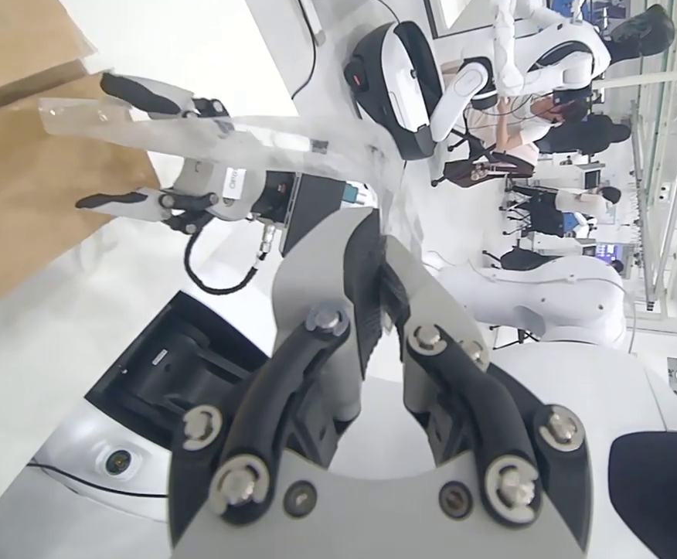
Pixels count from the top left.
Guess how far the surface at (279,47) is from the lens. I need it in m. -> 1.4 m.
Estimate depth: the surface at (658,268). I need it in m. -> 5.5 m.
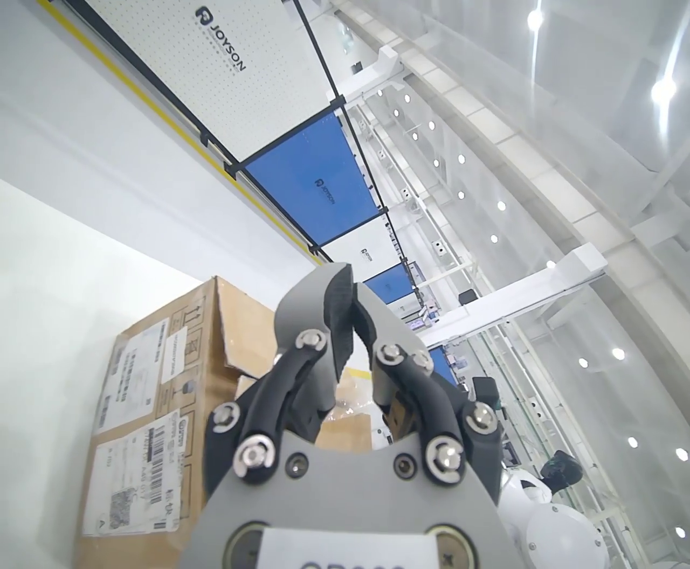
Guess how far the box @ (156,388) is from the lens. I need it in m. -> 0.2 m.
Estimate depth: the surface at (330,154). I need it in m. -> 2.4 m.
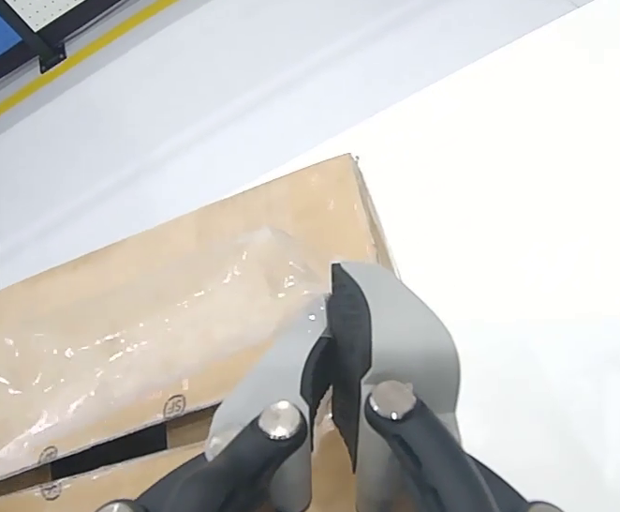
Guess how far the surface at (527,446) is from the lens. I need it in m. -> 0.3 m.
